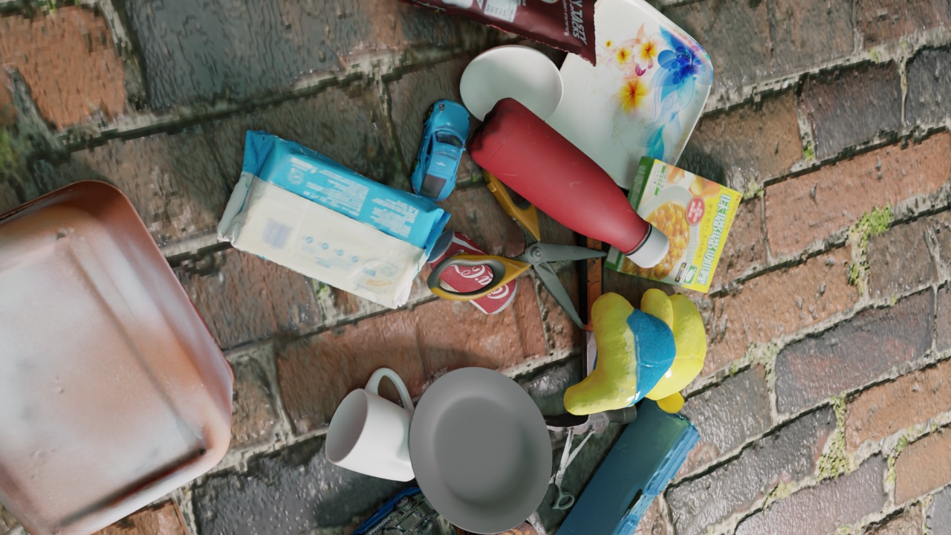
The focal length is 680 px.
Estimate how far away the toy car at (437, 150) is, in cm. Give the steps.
Opposite edges: (453, 101), (427, 198)
Real size parallel to the image plane ≈ 10.3 cm
Size in pixels = √((453 − 427)² + (198 − 101)²) = 100 px
Distance from the camera = focal length × real size ÷ size in pixels = 680 × 10.3 ÷ 100 = 70.0 cm
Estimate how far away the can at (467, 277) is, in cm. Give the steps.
Opposite edges: (434, 244), (507, 306)
Real size parallel to the image plane ≈ 10.3 cm
Size in pixels = √((507 − 434)² + (306 − 244)²) = 96 px
Distance from the camera = focal length × real size ÷ size in pixels = 680 × 10.3 ÷ 96 = 73.0 cm
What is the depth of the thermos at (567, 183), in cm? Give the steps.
Opposite edges: (482, 121), (664, 257)
Real size parallel to the image plane ≈ 23.5 cm
Size in pixels = √((664 − 482)² + (257 − 121)²) = 227 px
Distance from the camera = focal length × real size ÷ size in pixels = 680 × 23.5 ÷ 227 = 70.4 cm
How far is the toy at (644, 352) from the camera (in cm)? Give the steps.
Opposite edges: (566, 409), (696, 306)
Real size parallel to the image plane ≈ 18.9 cm
Size in pixels = √((696 − 566)² + (409 − 306)²) = 166 px
Distance from the camera = focal length × real size ÷ size in pixels = 680 × 18.9 ÷ 166 = 77.4 cm
